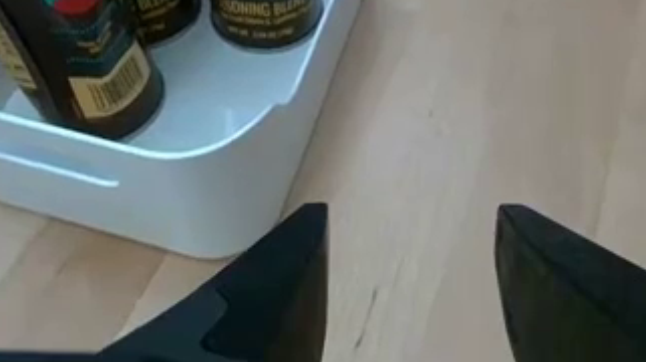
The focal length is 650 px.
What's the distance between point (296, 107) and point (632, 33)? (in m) approx. 0.17 metres
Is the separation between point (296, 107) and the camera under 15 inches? yep
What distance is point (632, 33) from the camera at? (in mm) approx. 284 millimetres
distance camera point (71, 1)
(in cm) approx. 19 centimetres
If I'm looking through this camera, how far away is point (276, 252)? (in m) approx. 0.09 metres
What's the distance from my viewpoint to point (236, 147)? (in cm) approx. 17 centimetres
